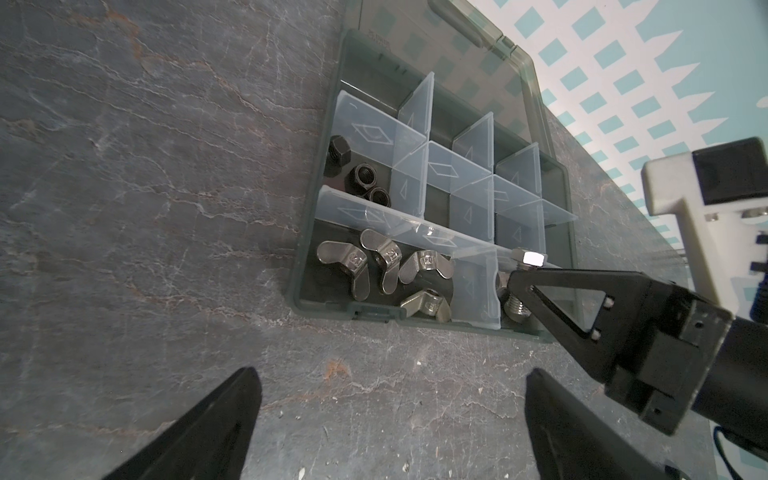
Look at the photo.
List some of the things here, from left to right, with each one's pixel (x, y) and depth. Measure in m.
black hex nut: [339, 155]; 0.208 m
silver wing nut: [351, 259]; 0.199 m
black hex nut: [363, 178]; 0.225 m
black hex nut: [379, 195]; 0.231 m
silver wing nut: [388, 255]; 0.215 m
silver wing nut: [424, 260]; 0.236 m
silver wing nut: [428, 301]; 0.226 m
clear plastic organizer box: [495, 208]; 0.304 m

